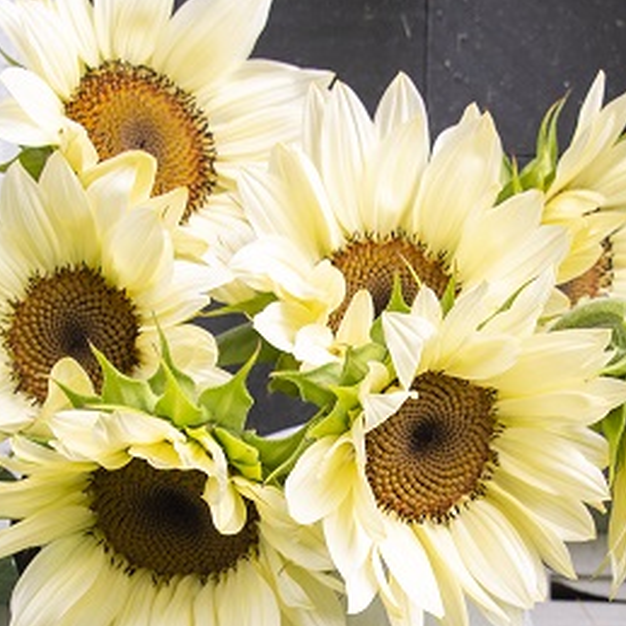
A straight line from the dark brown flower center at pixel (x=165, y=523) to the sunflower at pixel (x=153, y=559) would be 17 millimetres long.
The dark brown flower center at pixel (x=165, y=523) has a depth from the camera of 970 millimetres.
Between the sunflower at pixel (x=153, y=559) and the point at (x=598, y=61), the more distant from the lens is the point at (x=598, y=61).
